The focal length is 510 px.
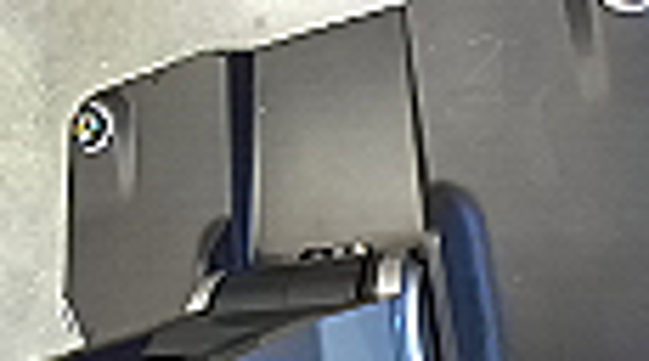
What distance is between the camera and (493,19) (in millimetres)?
425

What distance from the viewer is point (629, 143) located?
36.8cm

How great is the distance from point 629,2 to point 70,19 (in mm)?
951

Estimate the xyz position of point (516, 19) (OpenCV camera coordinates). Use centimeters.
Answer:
(15.7, -13.1, 41.8)

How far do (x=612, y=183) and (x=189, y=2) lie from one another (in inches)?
29.63

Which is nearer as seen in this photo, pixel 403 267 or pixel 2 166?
pixel 403 267

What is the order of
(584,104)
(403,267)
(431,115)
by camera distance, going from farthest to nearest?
(431,115) → (584,104) → (403,267)

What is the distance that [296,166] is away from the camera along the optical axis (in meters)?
0.519

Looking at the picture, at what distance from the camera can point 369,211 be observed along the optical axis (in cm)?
47.2

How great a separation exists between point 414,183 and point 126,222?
311 mm

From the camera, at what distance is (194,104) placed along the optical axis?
0.544 meters

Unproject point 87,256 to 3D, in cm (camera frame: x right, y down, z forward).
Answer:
(-26.2, 8.5, 56.8)

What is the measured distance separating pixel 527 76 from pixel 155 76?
0.389 m

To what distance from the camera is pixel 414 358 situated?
0.318 metres

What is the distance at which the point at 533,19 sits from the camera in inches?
16.23

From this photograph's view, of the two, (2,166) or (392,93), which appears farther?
(2,166)

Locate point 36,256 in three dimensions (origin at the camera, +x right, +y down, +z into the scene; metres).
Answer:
(-0.554, 0.148, 0.990)

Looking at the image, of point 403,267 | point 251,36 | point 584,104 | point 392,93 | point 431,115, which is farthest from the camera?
point 251,36

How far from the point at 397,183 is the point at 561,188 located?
140mm

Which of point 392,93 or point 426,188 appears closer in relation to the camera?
point 426,188

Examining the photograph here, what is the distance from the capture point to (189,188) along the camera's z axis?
524 millimetres

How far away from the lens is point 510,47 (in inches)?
16.34

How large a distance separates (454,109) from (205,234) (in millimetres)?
262
